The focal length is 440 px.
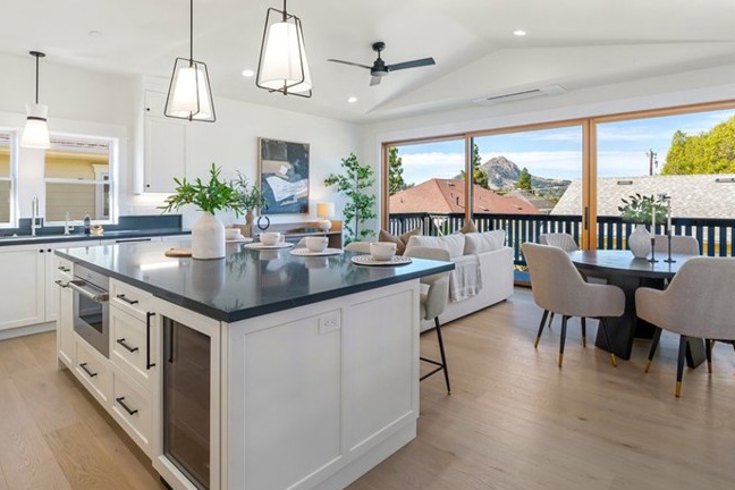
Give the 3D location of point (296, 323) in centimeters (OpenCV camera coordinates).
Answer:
(-27, 29, 173)

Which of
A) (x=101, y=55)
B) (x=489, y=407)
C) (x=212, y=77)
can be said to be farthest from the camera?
(x=212, y=77)

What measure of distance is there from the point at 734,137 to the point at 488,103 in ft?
9.15

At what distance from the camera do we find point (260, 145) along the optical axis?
6.46 m

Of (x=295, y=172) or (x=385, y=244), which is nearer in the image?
(x=385, y=244)

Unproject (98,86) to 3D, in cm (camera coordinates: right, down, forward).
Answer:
(-307, -183, 494)

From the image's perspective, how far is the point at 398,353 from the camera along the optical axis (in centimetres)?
223

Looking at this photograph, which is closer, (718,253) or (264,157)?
(718,253)

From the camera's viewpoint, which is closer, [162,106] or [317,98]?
[162,106]

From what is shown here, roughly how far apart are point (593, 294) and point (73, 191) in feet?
17.5

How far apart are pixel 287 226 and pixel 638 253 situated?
4.69 metres

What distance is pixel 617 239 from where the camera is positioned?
18.4 ft

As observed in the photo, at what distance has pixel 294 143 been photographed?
6.90 metres

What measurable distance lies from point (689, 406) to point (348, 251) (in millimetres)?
2332

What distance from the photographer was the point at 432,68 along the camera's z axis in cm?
573

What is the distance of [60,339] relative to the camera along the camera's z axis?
3342 millimetres

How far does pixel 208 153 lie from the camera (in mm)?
5821

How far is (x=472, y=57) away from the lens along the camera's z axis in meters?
5.51

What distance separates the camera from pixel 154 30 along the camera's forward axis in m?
4.02

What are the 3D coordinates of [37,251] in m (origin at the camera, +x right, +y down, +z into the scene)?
(-3.09, 0.02, 4.26)

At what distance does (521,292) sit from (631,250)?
6.80 feet

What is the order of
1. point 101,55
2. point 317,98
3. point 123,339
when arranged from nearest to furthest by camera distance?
point 123,339 < point 101,55 < point 317,98

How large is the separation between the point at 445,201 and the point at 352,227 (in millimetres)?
1745
